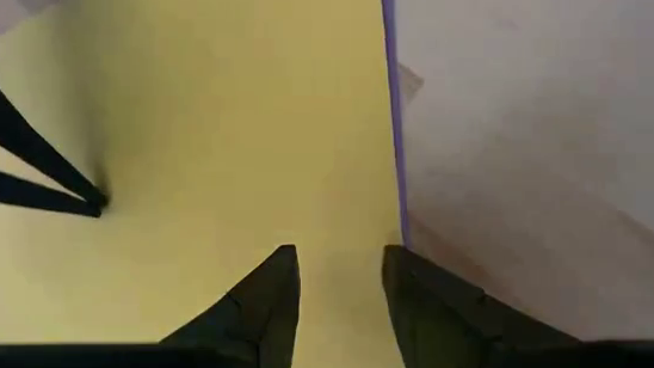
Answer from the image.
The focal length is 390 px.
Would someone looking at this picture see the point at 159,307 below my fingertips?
Yes.
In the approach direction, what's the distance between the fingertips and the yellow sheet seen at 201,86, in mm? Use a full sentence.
Moving straight along its axis, the tool tip reaches the level of the yellow sheet seen at 201,86 after 52 millimetres.
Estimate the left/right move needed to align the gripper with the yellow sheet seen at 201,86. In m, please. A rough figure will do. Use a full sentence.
The lateral offset of the yellow sheet seen at 201,86 from the gripper fingertips is 0.05 metres to the left.
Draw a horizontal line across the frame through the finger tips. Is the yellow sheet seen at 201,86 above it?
Yes.
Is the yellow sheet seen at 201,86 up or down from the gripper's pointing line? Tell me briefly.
You'd move up.
